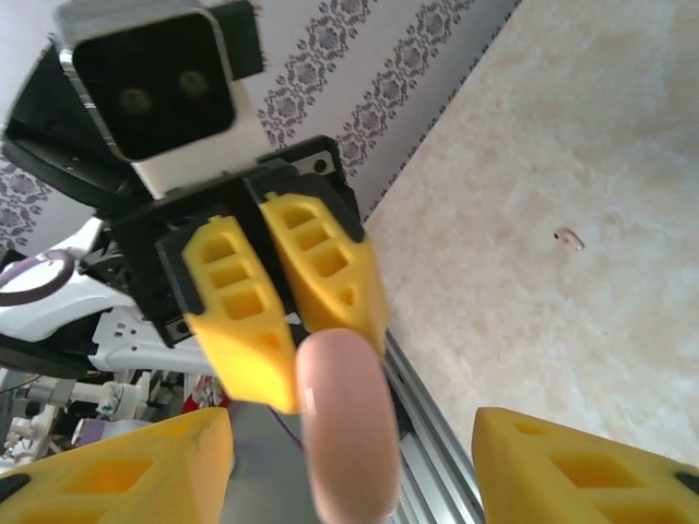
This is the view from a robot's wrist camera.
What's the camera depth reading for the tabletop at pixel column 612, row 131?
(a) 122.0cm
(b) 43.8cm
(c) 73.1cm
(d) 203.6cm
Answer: b
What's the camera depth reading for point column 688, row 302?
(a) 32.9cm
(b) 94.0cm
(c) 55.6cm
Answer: a
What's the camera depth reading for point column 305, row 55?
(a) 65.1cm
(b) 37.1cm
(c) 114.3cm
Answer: a
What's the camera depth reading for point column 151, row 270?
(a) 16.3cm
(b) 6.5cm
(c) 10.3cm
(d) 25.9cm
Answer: a
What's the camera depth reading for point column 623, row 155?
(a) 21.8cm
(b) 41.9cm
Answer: b
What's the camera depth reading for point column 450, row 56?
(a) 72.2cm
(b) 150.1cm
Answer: a
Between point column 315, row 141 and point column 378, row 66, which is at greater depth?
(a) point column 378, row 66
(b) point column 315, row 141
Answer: a
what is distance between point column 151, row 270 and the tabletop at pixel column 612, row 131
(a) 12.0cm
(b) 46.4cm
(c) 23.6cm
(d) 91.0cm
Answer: b
